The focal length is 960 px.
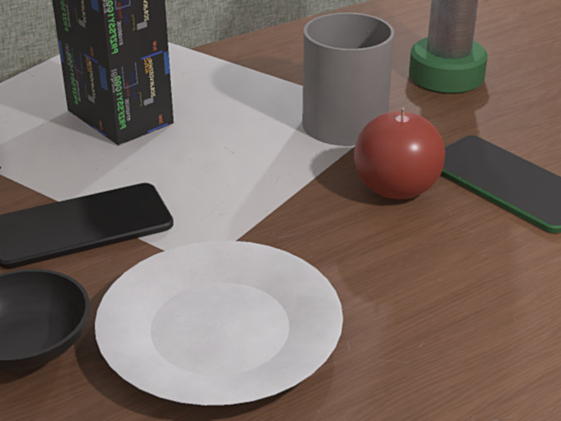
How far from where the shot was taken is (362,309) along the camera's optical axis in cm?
75.7

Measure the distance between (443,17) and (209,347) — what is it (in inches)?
19.17

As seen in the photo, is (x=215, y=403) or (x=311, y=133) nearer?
(x=215, y=403)

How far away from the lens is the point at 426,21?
121.0 centimetres

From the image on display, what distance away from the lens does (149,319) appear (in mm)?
739

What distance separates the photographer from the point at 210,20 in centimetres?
150.0

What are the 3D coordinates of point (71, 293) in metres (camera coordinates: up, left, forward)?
(-0.064, 0.160, 0.738)

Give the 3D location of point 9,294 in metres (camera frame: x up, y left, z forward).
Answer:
(-0.065, 0.210, 0.745)

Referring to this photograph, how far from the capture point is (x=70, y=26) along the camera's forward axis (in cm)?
93.9

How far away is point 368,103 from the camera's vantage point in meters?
0.938

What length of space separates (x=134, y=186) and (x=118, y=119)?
0.308 feet

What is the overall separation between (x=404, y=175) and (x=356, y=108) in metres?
0.124

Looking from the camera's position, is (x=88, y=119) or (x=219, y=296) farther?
(x=88, y=119)

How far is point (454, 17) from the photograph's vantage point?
3.332ft

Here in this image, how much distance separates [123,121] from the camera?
0.950m

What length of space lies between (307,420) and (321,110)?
0.375 m

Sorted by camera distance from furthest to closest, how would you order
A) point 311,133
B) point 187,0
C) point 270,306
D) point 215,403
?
point 187,0, point 311,133, point 270,306, point 215,403
